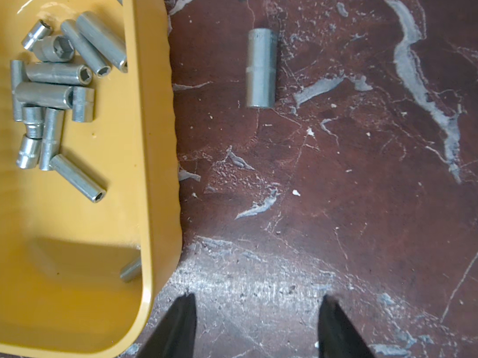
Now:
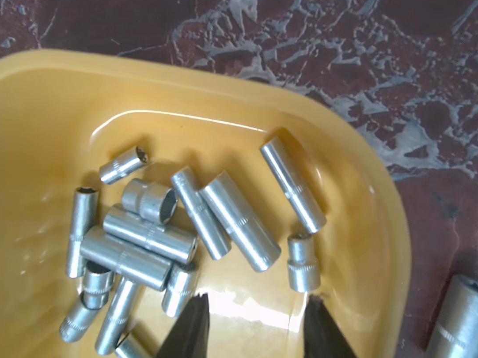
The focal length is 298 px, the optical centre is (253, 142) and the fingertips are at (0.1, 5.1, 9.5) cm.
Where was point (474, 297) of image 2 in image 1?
[256, 31]
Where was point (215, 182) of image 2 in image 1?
[82, 16]
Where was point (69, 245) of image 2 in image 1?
[12, 100]
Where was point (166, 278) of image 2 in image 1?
[69, 96]
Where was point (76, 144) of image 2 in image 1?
[5, 28]
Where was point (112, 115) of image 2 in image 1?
[24, 3]
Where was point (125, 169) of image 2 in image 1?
[37, 36]
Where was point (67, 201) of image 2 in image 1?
[7, 71]
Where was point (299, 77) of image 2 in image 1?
out of view
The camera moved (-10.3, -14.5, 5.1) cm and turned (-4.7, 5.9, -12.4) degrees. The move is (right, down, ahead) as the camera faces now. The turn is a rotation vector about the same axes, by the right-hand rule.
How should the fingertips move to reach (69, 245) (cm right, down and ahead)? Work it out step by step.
Same point in image 1: (12, 100)
Lens distortion: small
Corrected for the turn = (12, 100) rotated by (4.7, -5.9, 12.4) degrees = (-30, 9)
Parallax in y = 9 - 245 = -236 px
Pixels from centre = 9 - 142 = -133 px
Depth = (focal length * move down - pixels from centre * move ahead) / parallax = (298 * (-14.5) - (-133) * 5.1) / (-236) = (-4321 - (-678.3)) / (-236) = -3642.7 / (-236) = 15.4 cm
Right of the camera: about -9.5 cm
Down from the camera: about 5.0 cm
From the fingertips = (right, down, depth) - fingertips = (-9.5, 5.0, 15.4) - (0.1, 5.1, 9.5) = (-9.6, -0.1, 5.9) cm
Would closing now pinch that exact spot? no
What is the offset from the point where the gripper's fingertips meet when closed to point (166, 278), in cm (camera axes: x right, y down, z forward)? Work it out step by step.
Same point in image 1: (69, 96)
Lens distortion: small
Corrected for the turn = (69, 96) rotated by (4.7, -5.9, 12.4) degrees = (38, 20)
Parallax in y = 20 - 278 = -258 px
Pixels from centre = 20 - 142 = -122 px
Depth = (focal length * move down - pixels from centre * move ahead) / parallax = (298 * (-14.5) - (-122) * 5.1) / (-258) = (-4321 - (-622.2)) / (-258) = -3698.8 / (-258) = 14.3 cm
Right of the camera: about -4.2 cm
Down from the camera: about 6.1 cm
From the fingertips = (right, down, depth) - fingertips = (-4.2, 6.1, 14.3) - (0.1, 5.1, 9.5) = (-4.3, 1.0, 4.8) cm
Would closing now pinch that exact spot? no
